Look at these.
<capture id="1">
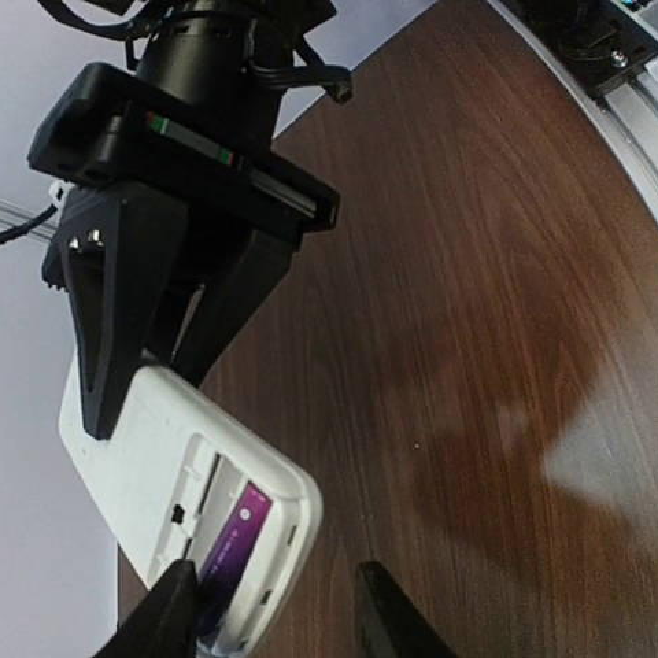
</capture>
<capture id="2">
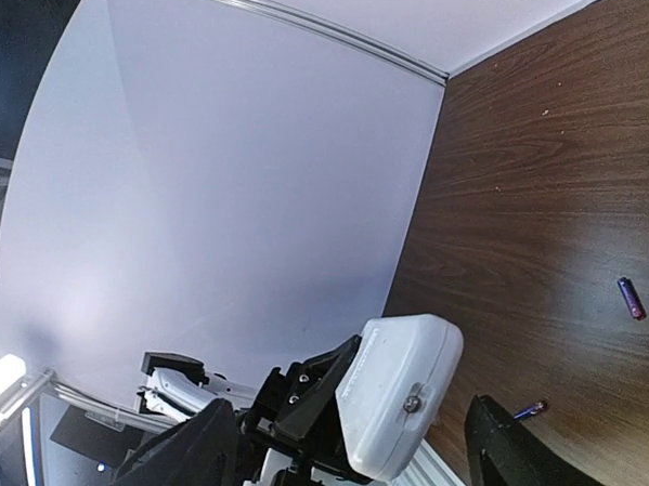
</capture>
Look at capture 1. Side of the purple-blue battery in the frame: left.
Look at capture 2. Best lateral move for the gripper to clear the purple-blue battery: left.
